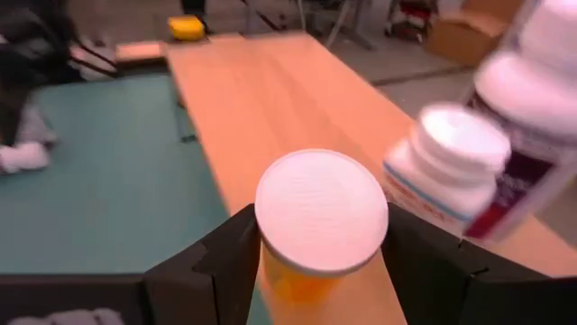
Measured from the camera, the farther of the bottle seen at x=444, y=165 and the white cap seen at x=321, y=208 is the bottle.
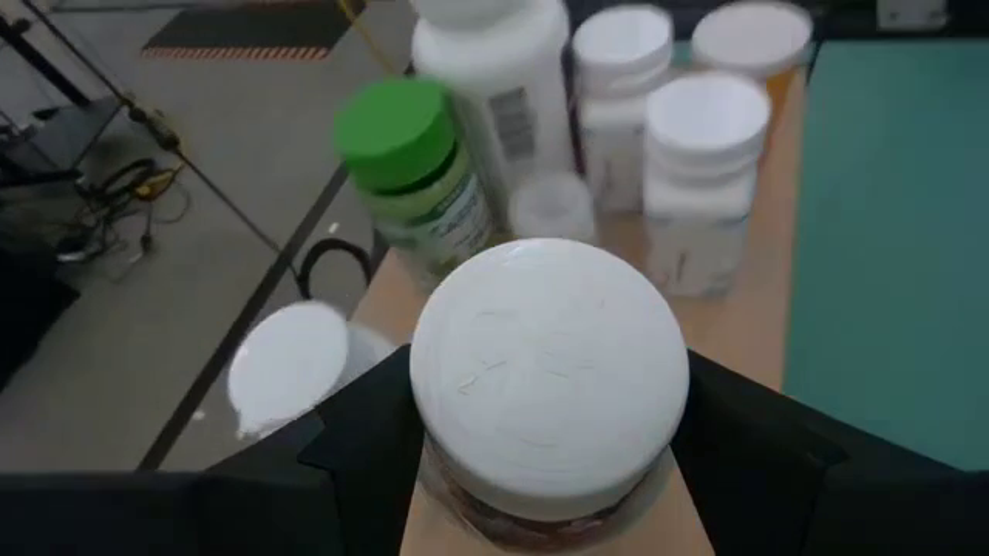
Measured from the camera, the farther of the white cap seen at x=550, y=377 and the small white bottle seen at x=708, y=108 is the small white bottle.
